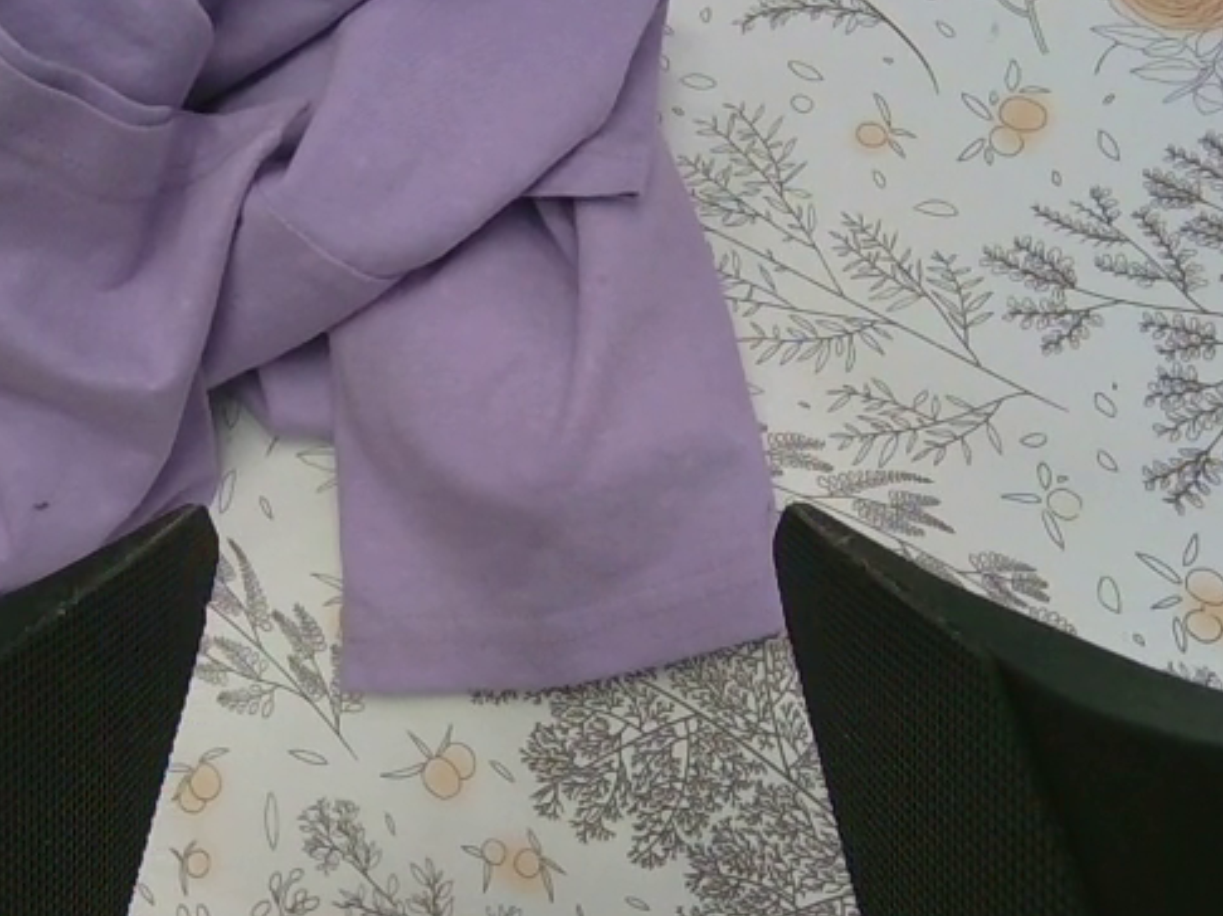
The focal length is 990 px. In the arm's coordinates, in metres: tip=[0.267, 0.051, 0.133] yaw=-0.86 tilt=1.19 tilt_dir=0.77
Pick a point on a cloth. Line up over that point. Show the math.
Cloth: pixel (275, 106)
Spot straight below the gripper: (560, 607)
Gap right in the picture ≈ -0.066 m
Gap up in the picture ≈ 0.120 m
Picture right, in the arm's axes = (cos(yaw), sin(yaw)) = (cos(-0.86), sin(-0.86)) = (0.652, -0.758)
Picture up, in the arm's axes = (-sin(yaw), cos(yaw)) = (0.758, 0.652)
Move = gap right × picture right + gap up × picture up = -0.066 × (0.652, -0.758) + 0.120 × (0.758, 0.652) = (0.048, 0.128) m
Target = tip + move = (0.267, 0.051) + (0.048, 0.128) = (0.315, 0.179) m
Distance to move = √(0.048² + 0.128²) = 0.137 m
Lined up already (within 0.02 m)? 0.137 ≥ 0.02, so no
